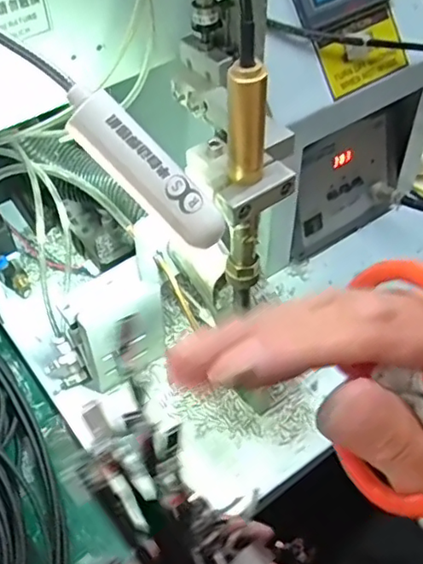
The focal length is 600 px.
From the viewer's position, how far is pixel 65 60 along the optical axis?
0.394m

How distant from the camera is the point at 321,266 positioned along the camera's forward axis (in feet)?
1.766

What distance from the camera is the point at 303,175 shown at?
48.7cm

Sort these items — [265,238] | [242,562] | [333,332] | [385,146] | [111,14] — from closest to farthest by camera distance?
[333,332] < [242,562] < [111,14] < [265,238] < [385,146]

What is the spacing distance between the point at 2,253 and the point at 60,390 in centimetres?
13.7

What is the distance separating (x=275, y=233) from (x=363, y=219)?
11.8 cm

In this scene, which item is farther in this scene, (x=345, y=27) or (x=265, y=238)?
(x=265, y=238)

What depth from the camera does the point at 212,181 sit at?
0.296 metres

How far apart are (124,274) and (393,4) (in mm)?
289

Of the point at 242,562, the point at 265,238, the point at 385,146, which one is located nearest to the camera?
the point at 242,562

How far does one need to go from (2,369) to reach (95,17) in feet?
0.853

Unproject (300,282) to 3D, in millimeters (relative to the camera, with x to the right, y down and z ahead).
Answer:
(77, 1, 523)

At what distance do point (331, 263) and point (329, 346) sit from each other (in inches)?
15.97

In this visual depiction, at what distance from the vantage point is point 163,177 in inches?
10.09

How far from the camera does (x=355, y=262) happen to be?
1.757 feet

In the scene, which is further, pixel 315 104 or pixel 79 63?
pixel 315 104

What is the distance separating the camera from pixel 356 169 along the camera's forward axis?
1.762ft

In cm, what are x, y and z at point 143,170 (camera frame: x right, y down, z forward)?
(-2.9, -4.7, 25.5)

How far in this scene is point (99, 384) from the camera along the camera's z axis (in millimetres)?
441

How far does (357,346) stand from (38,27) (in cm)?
31.5

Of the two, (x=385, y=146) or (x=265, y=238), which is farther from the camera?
(x=385, y=146)

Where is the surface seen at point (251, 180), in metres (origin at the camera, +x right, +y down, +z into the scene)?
(0.019, -0.049, 0.292)

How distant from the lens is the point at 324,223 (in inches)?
20.96
